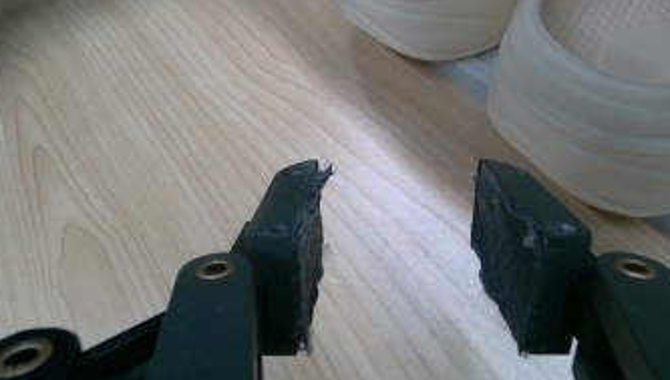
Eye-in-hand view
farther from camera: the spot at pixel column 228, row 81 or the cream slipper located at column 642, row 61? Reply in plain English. Checking the spot at pixel column 228, row 81 against the cream slipper located at column 642, row 61, the farther from the camera turns out to be the spot at pixel column 228, row 81.
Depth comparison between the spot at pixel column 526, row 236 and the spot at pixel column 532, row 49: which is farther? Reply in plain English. Between the spot at pixel column 526, row 236 and the spot at pixel column 532, row 49, the more distant from the lens is the spot at pixel column 532, row 49.
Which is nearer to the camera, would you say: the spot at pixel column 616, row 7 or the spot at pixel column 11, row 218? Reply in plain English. Of the spot at pixel column 616, row 7 and the spot at pixel column 11, row 218, the shallower in depth is the spot at pixel column 616, row 7.
